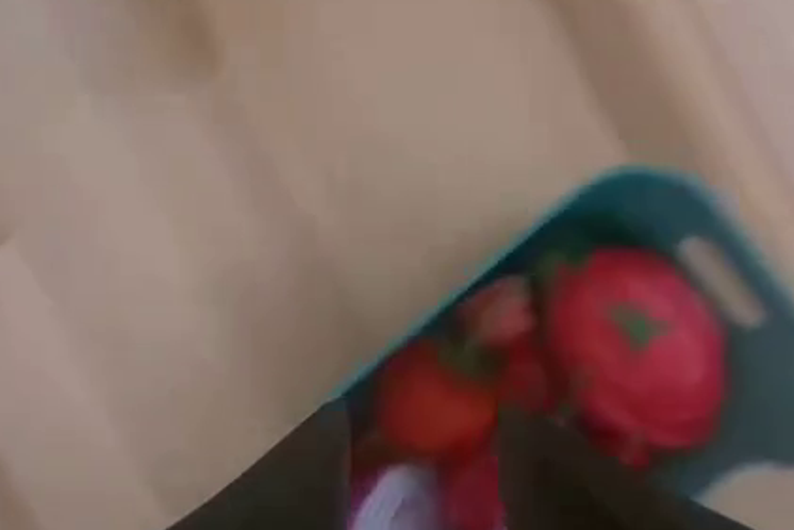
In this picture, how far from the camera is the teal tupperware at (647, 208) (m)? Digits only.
0.174
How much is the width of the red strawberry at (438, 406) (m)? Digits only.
0.036
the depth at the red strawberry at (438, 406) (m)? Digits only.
0.173
